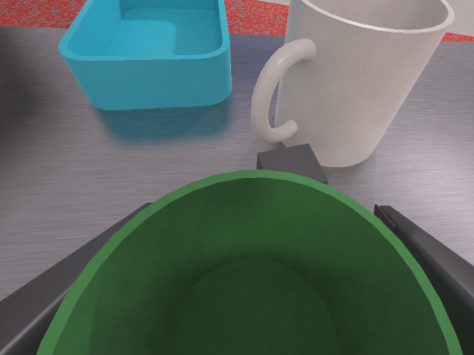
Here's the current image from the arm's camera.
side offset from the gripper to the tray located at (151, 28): 13 centimeters left
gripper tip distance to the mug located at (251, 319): 5 centimeters
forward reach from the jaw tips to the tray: 21 centimeters
